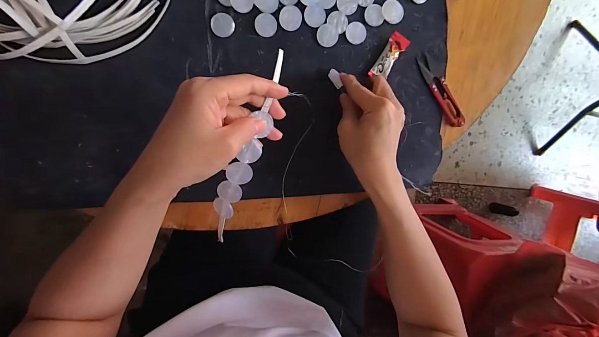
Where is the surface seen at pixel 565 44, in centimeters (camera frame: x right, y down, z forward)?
(113.6, -53.1, 117.2)

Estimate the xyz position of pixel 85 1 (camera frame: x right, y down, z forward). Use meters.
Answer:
(-0.206, -0.162, 0.265)

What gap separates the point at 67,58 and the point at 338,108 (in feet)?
0.951

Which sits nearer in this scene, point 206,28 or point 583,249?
point 206,28

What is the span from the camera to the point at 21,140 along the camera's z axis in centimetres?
28.4

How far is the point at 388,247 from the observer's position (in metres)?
0.327

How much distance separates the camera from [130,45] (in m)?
0.295

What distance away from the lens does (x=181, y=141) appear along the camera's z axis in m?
0.194

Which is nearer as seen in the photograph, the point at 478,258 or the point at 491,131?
the point at 478,258

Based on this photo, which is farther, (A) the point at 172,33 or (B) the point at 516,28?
(B) the point at 516,28

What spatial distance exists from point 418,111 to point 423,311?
0.803 ft

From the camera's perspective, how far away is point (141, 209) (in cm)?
21.0

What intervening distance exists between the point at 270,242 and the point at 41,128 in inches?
15.24

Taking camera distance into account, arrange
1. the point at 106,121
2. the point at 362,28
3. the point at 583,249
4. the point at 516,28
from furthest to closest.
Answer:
the point at 583,249, the point at 516,28, the point at 362,28, the point at 106,121

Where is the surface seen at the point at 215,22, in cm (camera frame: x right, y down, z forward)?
(-9.4, -16.3, 30.6)

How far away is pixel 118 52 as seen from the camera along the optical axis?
0.293 meters

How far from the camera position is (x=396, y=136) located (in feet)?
0.963

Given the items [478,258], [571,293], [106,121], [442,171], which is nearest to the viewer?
[106,121]

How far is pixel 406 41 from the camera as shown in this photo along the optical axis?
0.338m

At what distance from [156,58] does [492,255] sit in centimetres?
78.9

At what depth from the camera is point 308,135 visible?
0.324m

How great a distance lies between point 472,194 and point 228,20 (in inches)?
48.42

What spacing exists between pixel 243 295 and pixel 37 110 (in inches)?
12.24
